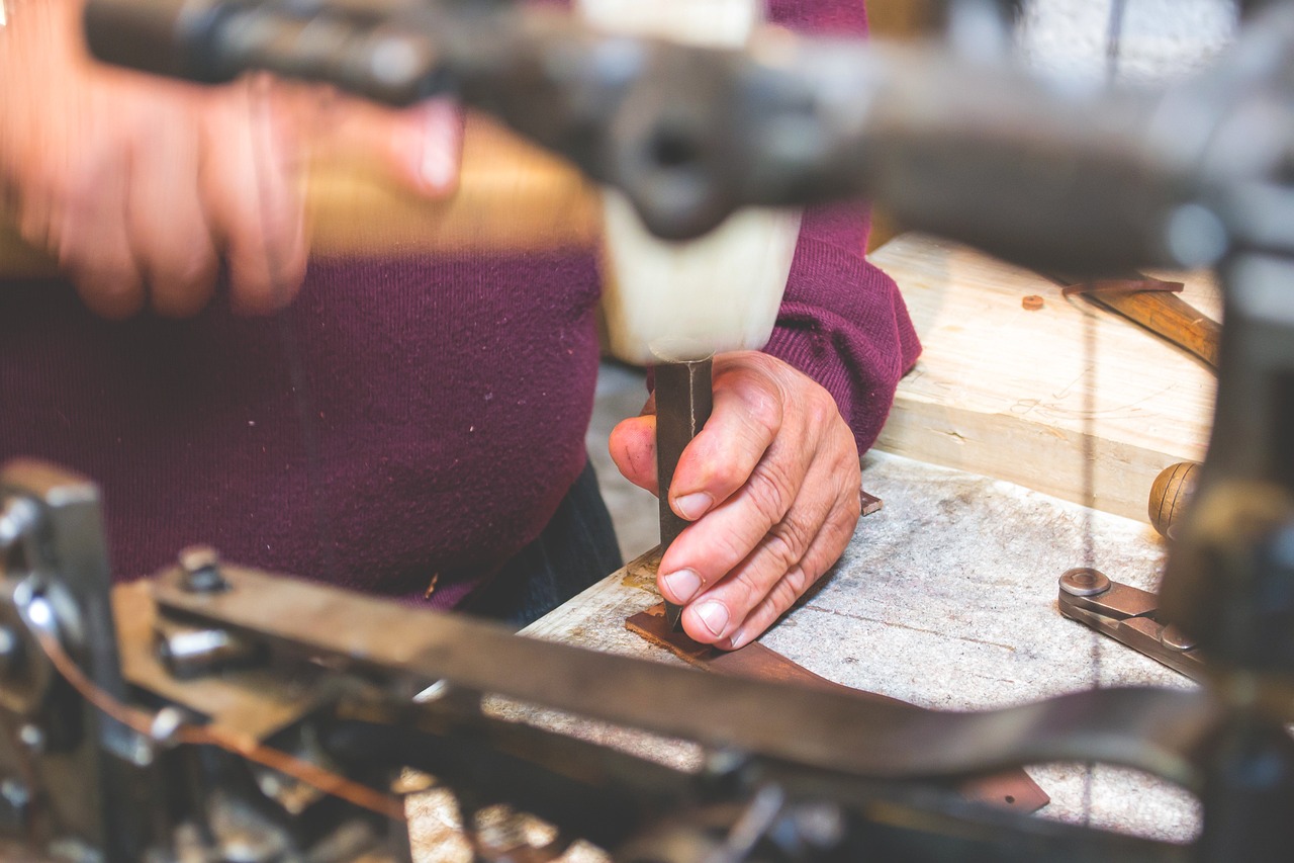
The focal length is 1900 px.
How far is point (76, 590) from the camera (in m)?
0.571
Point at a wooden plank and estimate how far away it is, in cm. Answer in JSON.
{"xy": [1042, 379], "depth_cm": 93.5}
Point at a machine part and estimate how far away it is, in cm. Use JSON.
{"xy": [706, 698], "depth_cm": 55.0}
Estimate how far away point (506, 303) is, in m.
0.879
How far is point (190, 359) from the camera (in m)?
0.809
